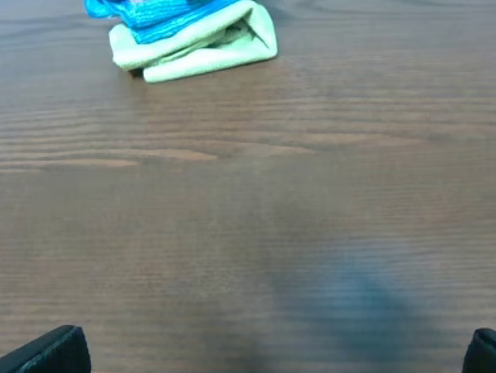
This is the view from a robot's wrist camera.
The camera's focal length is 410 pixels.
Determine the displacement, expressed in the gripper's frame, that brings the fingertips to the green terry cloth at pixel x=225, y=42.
0.044 m left; 0.038 m up; 0.348 m forward
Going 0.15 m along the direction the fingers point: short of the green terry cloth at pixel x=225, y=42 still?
yep
